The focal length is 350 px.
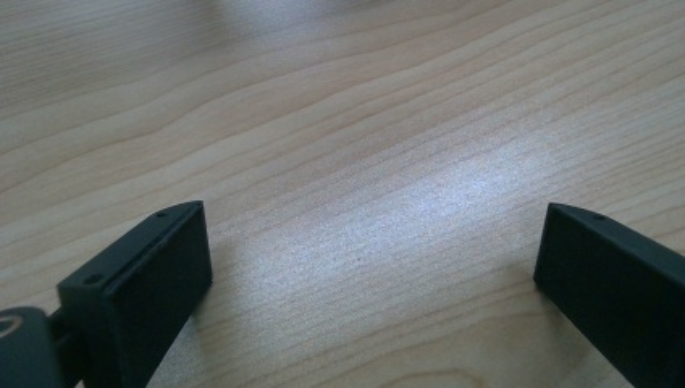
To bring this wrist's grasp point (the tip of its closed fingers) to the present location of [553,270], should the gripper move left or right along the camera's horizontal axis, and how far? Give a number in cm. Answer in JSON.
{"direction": "right", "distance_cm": 4.1}

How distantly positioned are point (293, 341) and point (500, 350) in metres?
0.054

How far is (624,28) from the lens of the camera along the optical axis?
0.480ft

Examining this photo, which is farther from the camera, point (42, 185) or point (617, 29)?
point (617, 29)

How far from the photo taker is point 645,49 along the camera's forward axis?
0.141m

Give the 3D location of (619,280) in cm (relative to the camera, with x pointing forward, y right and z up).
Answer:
(6.7, 5.3, -1.7)

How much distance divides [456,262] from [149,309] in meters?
0.078

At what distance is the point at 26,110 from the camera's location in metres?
0.126

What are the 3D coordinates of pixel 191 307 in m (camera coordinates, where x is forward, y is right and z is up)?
(0.080, -0.035, -0.026)

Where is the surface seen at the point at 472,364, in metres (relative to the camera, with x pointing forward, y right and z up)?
(0.090, 0.033, -0.044)

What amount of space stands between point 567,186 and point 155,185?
133 mm

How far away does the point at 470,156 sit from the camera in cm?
11.8

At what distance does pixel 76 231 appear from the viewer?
0.105 m

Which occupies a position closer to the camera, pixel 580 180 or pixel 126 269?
pixel 126 269

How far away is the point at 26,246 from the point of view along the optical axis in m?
0.103

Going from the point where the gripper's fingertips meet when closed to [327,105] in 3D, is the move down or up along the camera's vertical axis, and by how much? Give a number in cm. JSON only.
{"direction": "up", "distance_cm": 3.9}

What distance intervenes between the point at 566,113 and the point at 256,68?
0.116m

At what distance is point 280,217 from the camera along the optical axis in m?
0.108

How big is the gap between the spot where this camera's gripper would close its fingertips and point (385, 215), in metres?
0.007

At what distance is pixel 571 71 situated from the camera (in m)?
0.135

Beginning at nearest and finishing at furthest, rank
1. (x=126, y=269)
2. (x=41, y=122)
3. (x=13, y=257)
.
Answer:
(x=126, y=269) → (x=13, y=257) → (x=41, y=122)

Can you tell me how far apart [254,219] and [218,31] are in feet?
0.287

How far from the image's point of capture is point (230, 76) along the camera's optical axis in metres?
0.133

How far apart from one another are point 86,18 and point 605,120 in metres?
0.211

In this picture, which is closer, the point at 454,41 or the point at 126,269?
the point at 126,269

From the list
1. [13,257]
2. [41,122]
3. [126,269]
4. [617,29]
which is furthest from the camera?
[617,29]

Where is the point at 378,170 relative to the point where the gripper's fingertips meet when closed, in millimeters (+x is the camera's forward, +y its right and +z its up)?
(2, 2, 15)
